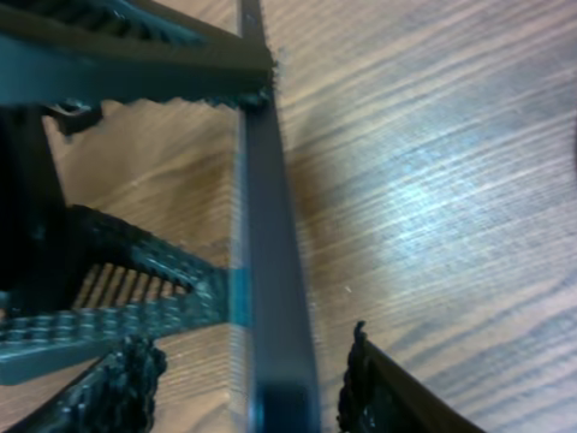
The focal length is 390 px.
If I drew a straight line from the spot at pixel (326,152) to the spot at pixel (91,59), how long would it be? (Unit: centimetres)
about 19.8 centimetres
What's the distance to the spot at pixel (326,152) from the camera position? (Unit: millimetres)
about 251 millimetres
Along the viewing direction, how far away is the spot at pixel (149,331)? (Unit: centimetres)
about 11.7 centimetres
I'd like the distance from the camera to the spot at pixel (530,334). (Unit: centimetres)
about 20.2 centimetres
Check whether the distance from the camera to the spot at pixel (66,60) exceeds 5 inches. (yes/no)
no
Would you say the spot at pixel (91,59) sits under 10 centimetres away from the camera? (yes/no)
yes
